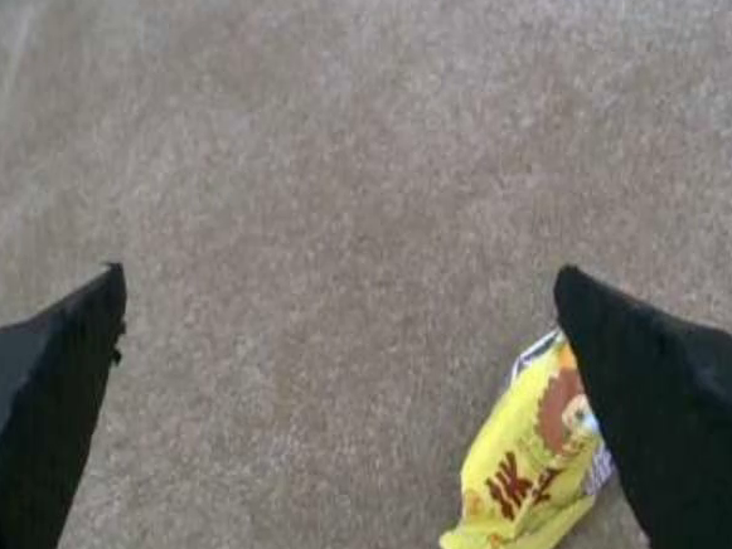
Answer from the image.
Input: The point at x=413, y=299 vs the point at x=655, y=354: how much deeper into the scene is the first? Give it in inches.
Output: 9.4
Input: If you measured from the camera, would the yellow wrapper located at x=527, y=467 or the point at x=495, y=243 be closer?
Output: yellow wrapper located at x=527, y=467
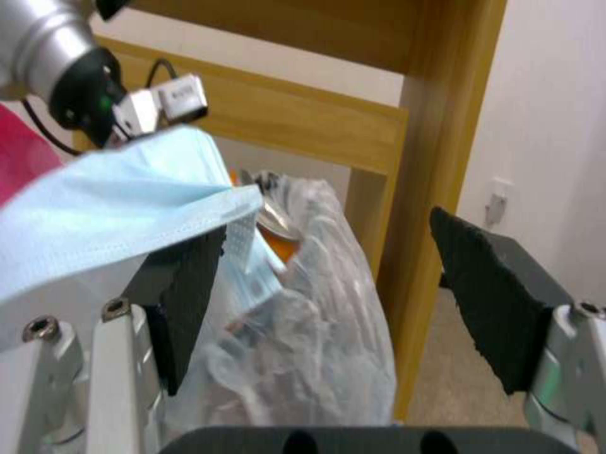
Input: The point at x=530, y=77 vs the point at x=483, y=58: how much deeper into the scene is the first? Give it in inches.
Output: 22.8
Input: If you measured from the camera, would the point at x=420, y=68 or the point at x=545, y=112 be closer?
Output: point at x=420, y=68
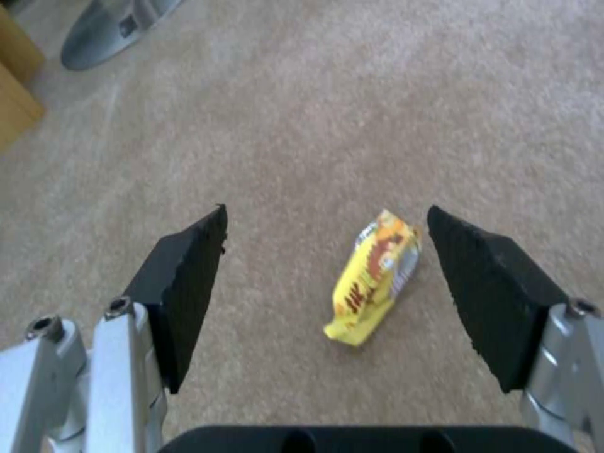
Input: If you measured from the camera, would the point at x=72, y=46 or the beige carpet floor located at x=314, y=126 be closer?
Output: beige carpet floor located at x=314, y=126
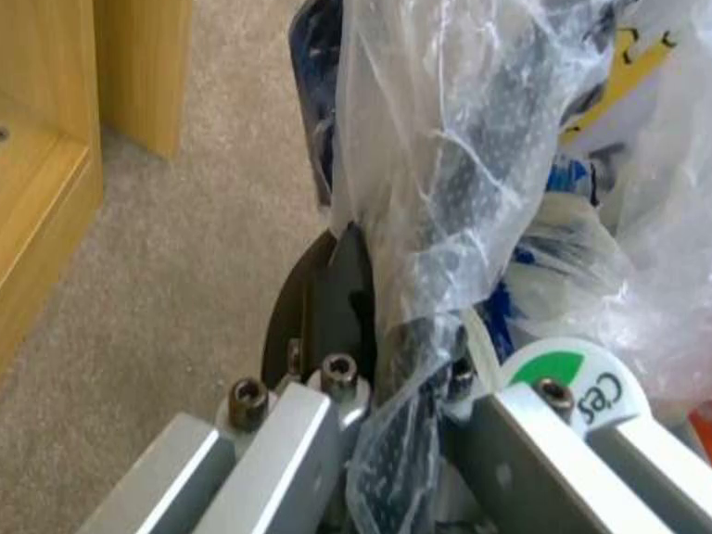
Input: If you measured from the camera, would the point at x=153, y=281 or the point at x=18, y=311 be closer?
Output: point at x=18, y=311
